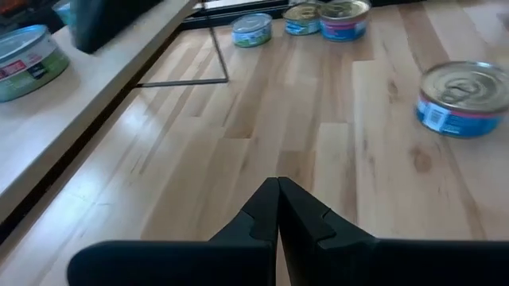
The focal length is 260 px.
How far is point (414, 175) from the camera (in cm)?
25.7
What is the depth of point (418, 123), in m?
0.30
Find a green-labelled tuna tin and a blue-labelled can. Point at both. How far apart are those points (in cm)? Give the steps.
Green-labelled tuna tin: pixel (251, 32), depth ≈ 49.9 cm
Blue-labelled can: pixel (301, 16), depth ≈ 49.6 cm
Difference across the image ≈ 10.1 cm
Depth difference = 49.9 - 49.6 = 0.3 cm
Total distance = √(difference across the image² + depth difference²) = √(10.1² + 0.3²) = 10.1 cm
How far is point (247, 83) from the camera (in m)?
0.44
